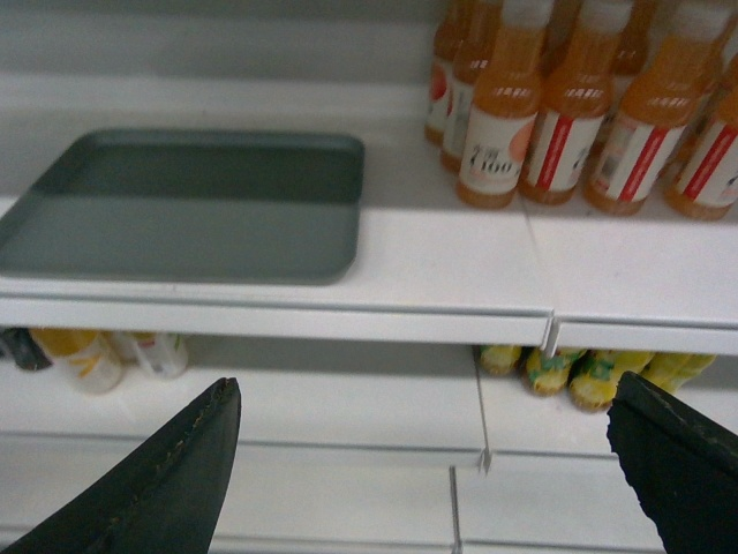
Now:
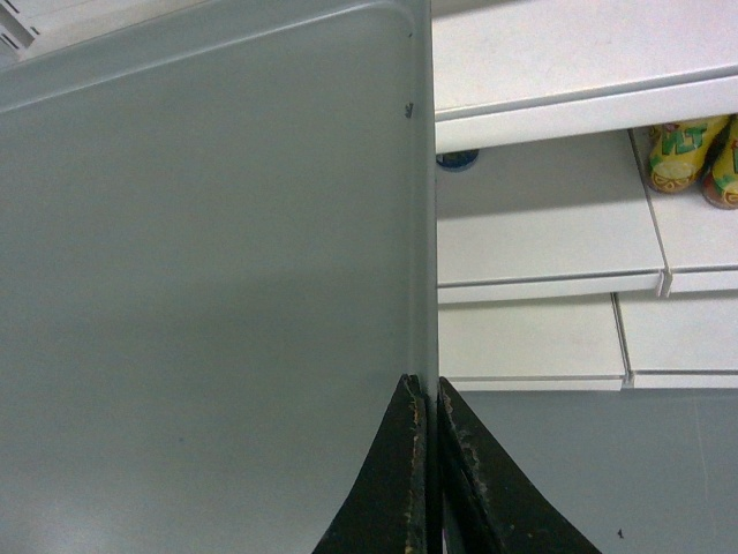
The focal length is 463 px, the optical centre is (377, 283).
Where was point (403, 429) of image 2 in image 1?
on the gripper
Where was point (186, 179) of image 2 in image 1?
out of view
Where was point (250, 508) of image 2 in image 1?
out of view
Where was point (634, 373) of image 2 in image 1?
[463, 543]
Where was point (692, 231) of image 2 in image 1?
[510, 415]
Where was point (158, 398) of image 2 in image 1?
out of view
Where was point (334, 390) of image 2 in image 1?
out of view
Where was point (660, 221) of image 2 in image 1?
[485, 402]
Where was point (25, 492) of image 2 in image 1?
out of view
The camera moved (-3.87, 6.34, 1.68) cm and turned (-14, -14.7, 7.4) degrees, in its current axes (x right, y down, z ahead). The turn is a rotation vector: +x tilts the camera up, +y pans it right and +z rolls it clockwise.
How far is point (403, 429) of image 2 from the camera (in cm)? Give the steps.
Same point in image 1: it moves with the camera, so can't triangulate
Estimated depth ≈ 7.9 cm
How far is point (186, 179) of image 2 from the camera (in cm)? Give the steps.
Same point in image 1: out of view, so can't triangulate
Estimated depth ≈ 16.6 cm
